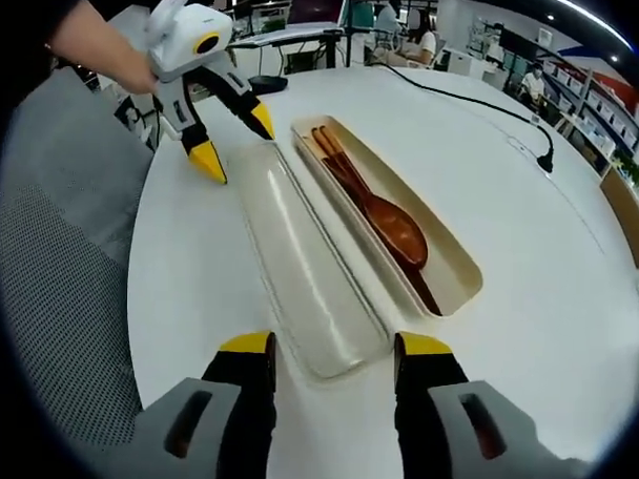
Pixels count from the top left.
If I'm looking through this camera, how far away is the spot at pixel column 510, row 199, in centimeters?
Answer:
18.0 centimetres.
camera to the spot at pixel column 267, row 149 longer than camera to the spot at pixel column 393, row 303?
Answer:
Yes.
30 centimetres: is the spot at pixel column 374, row 224 farther than that from the camera?
Answer:
No.
From the camera, how far is the spot at pixel column 168, row 265, in centimeters?
Answer:
15.6 centimetres.
How far does the camera sit from the spot at pixel column 356, row 368, in centimeters?
Answer:
11.1 centimetres.
